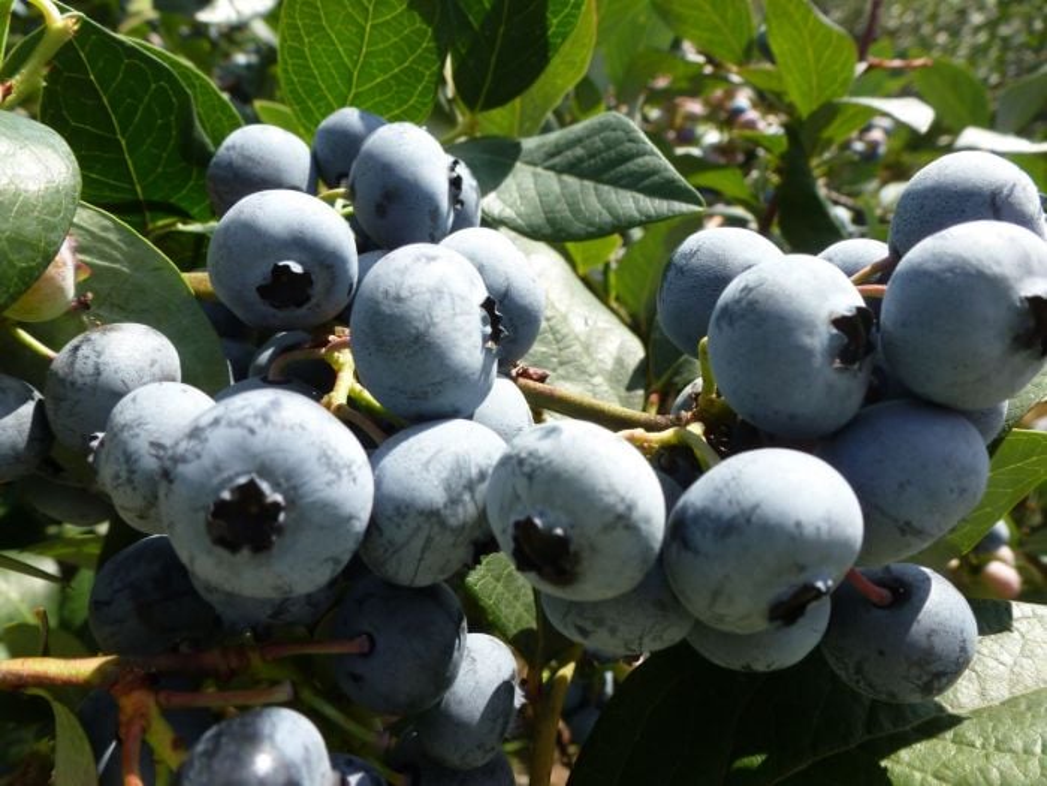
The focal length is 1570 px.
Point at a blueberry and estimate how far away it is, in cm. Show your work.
Position in the image: (266, 494)
Opposite edges: (160, 503), (373, 487)
Span in the image = √((373 − 160)² + (503 − 487)²) = 214 px
Actual span ≈ 1.6 cm
Distance from the camera = focal length × actual span / span in the image = 1570 × 1.6 / 214 = 11.7 cm
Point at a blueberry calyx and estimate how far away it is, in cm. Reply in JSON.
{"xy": [247, 515], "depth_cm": 11.7}
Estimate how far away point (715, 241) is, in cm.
14.5
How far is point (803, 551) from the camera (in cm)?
11.6
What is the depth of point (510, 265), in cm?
14.9
